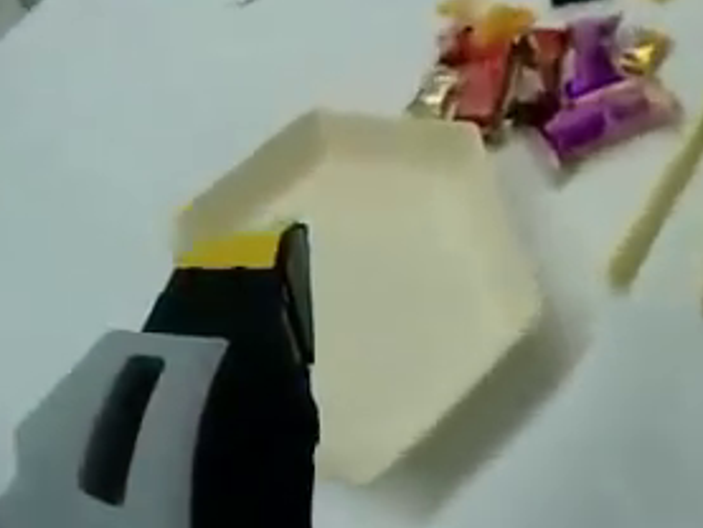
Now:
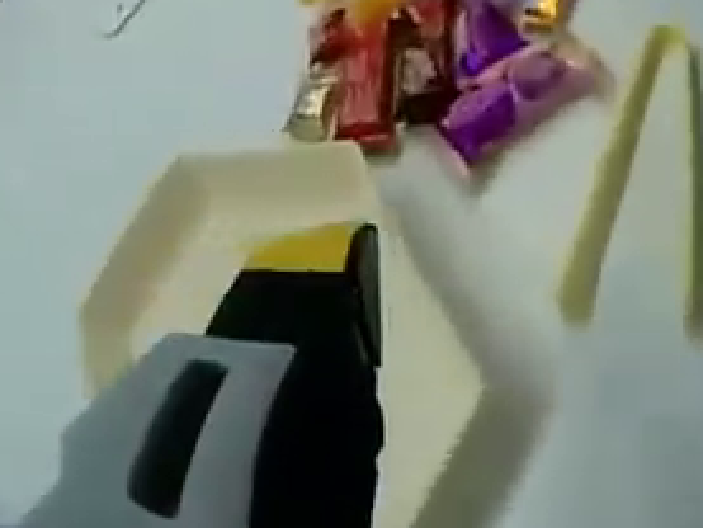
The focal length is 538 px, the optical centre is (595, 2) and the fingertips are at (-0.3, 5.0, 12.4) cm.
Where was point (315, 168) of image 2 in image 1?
[433, 140]
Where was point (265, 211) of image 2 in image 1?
[376, 167]
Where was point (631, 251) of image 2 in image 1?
[672, 245]
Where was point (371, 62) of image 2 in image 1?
[493, 70]
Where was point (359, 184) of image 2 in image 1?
[467, 159]
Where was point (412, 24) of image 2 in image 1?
[530, 49]
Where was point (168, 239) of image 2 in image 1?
[282, 172]
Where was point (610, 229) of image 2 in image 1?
[659, 227]
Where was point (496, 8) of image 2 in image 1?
[602, 49]
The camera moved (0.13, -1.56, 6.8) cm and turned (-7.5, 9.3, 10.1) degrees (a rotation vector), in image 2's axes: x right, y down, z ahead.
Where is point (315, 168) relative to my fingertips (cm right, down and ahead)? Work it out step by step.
In image 1: (433, 140)
Lens distortion: too large to triangulate
Depth by eye ≈ 20.6 cm
Right of the camera ≈ -12.4 cm
Down from the camera ≈ 7.3 cm
Offset = (right, down, depth) - fingertips = (-12.4, 7.3, 20.6) - (-0.3, 5.0, 12.4) = (-12.1, 2.3, 8.2) cm
Is that point where the fingertips would close? no
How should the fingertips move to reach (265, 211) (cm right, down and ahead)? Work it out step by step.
In image 1: (376, 167)
Lens distortion: too large to triangulate
Depth by eye ≈ 20.8 cm
Right of the camera ≈ -15.9 cm
Down from the camera ≈ 10.1 cm
Offset = (right, down, depth) - fingertips = (-15.9, 10.1, 20.8) - (-0.3, 5.0, 12.4) = (-15.6, 5.1, 8.4) cm
Is that point where the fingertips would close? no
